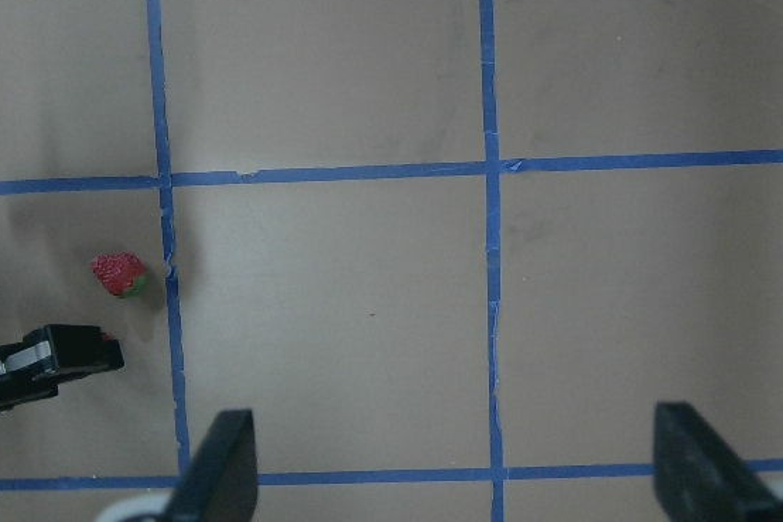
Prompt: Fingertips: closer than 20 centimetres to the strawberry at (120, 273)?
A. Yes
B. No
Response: B

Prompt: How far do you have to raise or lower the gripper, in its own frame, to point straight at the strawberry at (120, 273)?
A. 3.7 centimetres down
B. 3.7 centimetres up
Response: A

